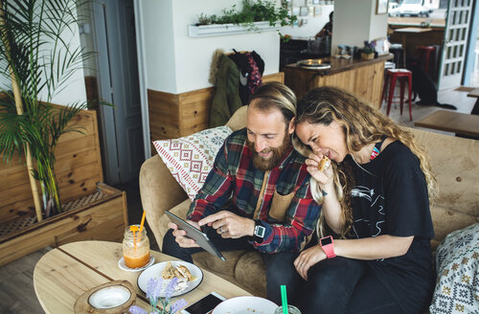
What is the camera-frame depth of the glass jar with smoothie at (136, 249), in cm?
150.6
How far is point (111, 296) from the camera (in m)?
1.323
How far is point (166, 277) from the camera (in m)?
1.470
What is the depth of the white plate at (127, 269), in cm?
154.1
